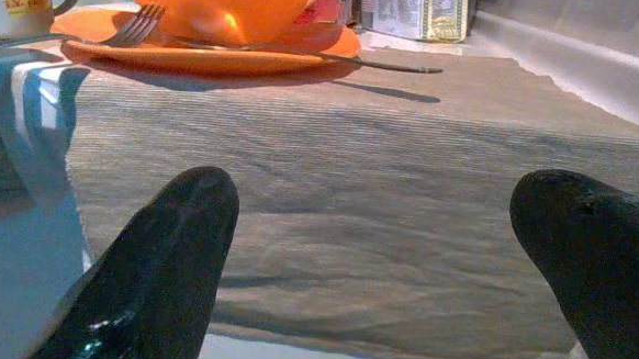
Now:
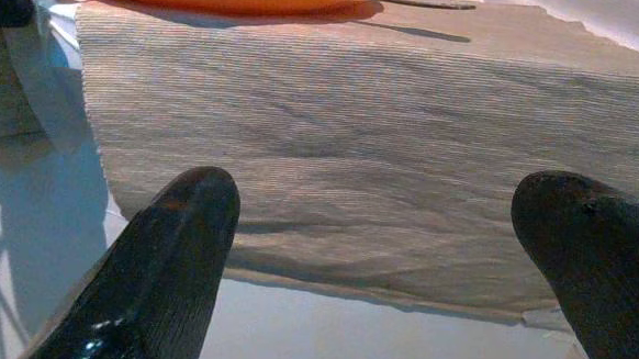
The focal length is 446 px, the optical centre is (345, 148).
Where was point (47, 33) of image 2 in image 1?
[31, 94]
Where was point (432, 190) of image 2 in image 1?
[407, 244]
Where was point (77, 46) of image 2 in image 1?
[60, 108]
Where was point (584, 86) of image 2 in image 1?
[548, 144]
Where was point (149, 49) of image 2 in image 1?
[131, 111]
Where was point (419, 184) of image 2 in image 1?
[395, 239]
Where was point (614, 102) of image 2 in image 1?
[578, 159]
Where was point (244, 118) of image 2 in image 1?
hidden
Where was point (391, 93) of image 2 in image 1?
[365, 152]
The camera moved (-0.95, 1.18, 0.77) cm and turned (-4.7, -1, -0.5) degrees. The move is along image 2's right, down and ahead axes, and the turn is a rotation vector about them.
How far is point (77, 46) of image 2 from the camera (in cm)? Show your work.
Same point in image 1: (60, 108)
Lens distortion: small
Without the rotation = (60, 108) rotated by (4.7, 1, 0.5) degrees = (68, 69)
Parallax in y = 69 − 46 = 23 px
Pixels from centre = 69 − 148 = -79 px
Depth = (focal length × move down − pixels from centre × move ahead) / parallax = (446 × 1.18 − (-79) × 0.77) / 23 = (526.28 − (-60.83)) / 23 = 587.11 / 23 = 25.5 cm
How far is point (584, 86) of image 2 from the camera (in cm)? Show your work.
Same point in image 1: (548, 144)
Lens distortion: small
Without the rotation = (548, 144) rotated by (4.7, 1, 0.5) degrees = (558, 109)
Parallax in x = 558 − 584 = -26 px
Pixels from centre = 558 − 345 = 213 px
Depth = (focal length × move right − pixels from centre × move ahead) / parallax = (446 × (-0.95) − 213 × 0.77) / (-26) = (-423.7 − 164.01) / (-26) = -587.71 / (-26) = 22.6 cm
